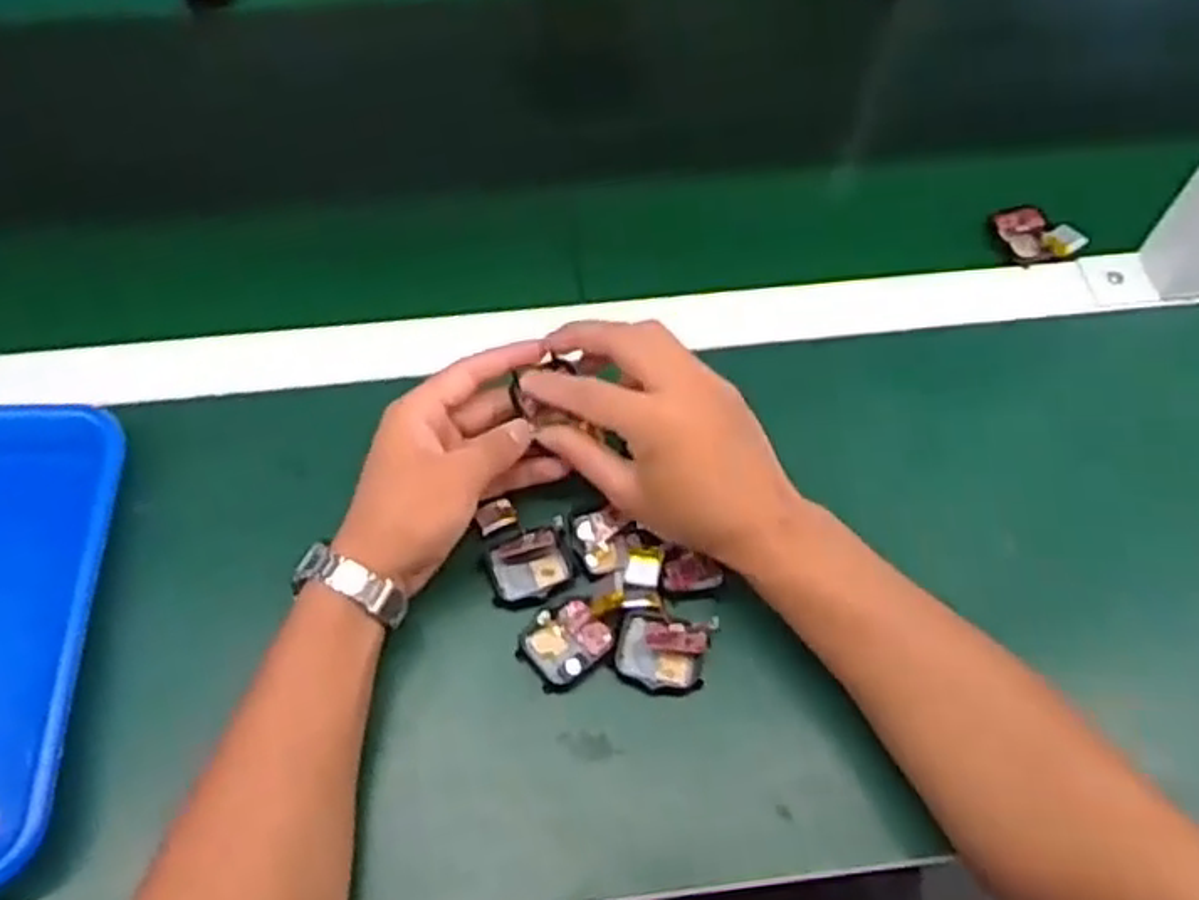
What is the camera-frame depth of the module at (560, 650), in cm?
52.5
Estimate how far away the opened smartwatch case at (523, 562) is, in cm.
54.2
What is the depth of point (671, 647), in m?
0.511
